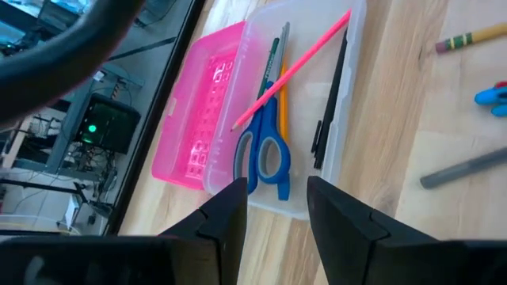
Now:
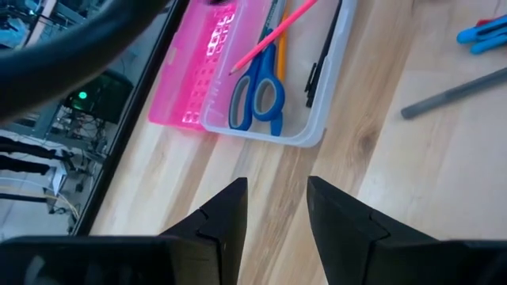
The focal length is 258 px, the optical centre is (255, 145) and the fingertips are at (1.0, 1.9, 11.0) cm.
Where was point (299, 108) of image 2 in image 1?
[306, 170]
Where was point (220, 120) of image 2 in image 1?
[224, 178]
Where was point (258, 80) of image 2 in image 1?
[261, 138]
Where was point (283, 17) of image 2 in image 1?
[282, 68]
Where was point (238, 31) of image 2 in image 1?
[237, 85]
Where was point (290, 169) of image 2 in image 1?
[301, 239]
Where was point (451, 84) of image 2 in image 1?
[473, 149]
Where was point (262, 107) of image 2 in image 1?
[267, 168]
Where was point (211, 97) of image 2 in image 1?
[212, 157]
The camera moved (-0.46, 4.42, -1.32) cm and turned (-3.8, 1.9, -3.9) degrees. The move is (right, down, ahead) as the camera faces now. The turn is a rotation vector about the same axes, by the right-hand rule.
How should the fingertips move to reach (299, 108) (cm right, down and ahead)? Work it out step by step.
Match in image 1: (306, 170)
Lens distortion: small
Corrected for the turn = (306, 170) rotated by (3.8, -1.9, 3.9) degrees = (296, 156)
Parallax in y = 156 - 108 = 48 px
Pixels from centre = 156 - 145 = 11 px
Depth = (focal length * move down - pixels from centre * move ahead) / parallax = (258 * 4.42 - 11 * (-1.32)) / 48 = (1140.36 - (-14.52)) / 48 = 1154.88 / 48 = 24.1 cm
Right of the camera = (x - centre x) * depth / focal length = (299 - 255) * 24.1 / 258 = 4.1 cm
Down from the camera = (y - centre y) * depth / focal length = (108 - 145) * 24.1 / 258 = -3.5 cm
Offset = (right, down, depth) - fingertips = (4.1, -3.5, 24.1) - (1.0, 1.9, 11.0) = (3.1, -5.4, 13.1) cm
Between the fingers? no
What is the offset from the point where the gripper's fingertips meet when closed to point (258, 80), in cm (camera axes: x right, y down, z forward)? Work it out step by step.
Match in image 1: (261, 138)
Lens distortion: small
Corrected for the turn = (261, 138) rotated by (3.8, -1.9, 3.9) degrees = (254, 121)
Parallax in y = 121 - 80 = 41 px
Pixels from centre = 121 - 145 = -24 px
Depth = (focal length * move down - pixels from centre * move ahead) / parallax = (258 * 4.42 - (-24) * (-1.32)) / 41 = (1140.36 - 31.68) / 41 = 1108.68 / 41 = 27.0 cm
Right of the camera = (x - centre x) * depth / focal length = (258 - 255) * 27.0 / 258 = 0.3 cm
Down from the camera = (y - centre y) * depth / focal length = (80 - 145) * 27.0 / 258 = -6.8 cm
Offset = (right, down, depth) - fingertips = (0.3, -6.8, 27.0) - (1.0, 1.9, 11.0) = (-0.7, -8.7, 16.0) cm
Between the fingers? no
